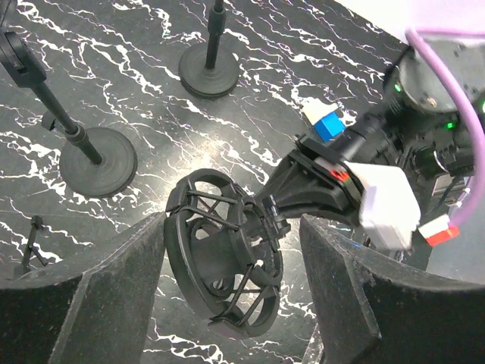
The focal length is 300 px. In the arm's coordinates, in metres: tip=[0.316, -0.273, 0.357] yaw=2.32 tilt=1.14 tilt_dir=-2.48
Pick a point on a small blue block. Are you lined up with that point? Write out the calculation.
Small blue block: at (329, 127)
Where the gripper would land if lowered straight down: (195, 249)
Offset right in the picture ≈ 0.228 m
Offset up in the picture ≈ 0.214 m
Picture right, in the arm's axes = (cos(yaw), sin(yaw)) = (cos(2.32), sin(2.32)) = (-0.681, 0.732)
Picture up, in the arm's axes = (-sin(yaw), cos(yaw)) = (-0.732, -0.681)
Move = offset right × picture right + offset up × picture up = 0.228 × (-0.681, 0.732) + 0.214 × (-0.732, -0.681) = (-0.312, 0.021) m
Goal = tip + move = (0.316, -0.273) + (-0.312, 0.021) = (0.004, -0.252) m
Distance to move = √((-0.312)² + 0.021²) = 0.313 m
Lined up (within 0.02 m)? 0.313 ≥ 0.02, so no
